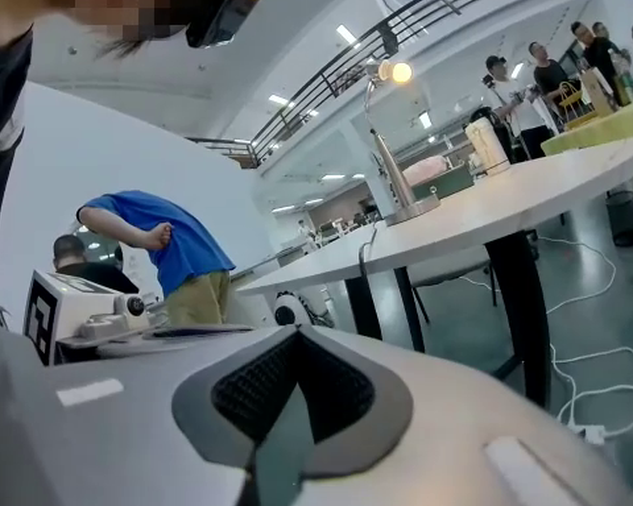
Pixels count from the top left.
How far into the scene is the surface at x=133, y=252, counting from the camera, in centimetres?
That's 123.7 cm.
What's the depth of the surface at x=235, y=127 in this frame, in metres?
Its depth is about 5.701 m.
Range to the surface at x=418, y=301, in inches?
46.3 in from the camera.
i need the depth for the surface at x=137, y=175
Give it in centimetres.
132.8 cm from the camera.
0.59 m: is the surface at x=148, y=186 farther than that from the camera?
Yep.
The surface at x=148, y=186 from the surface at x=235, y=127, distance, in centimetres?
Around 580.3 cm, point to point.
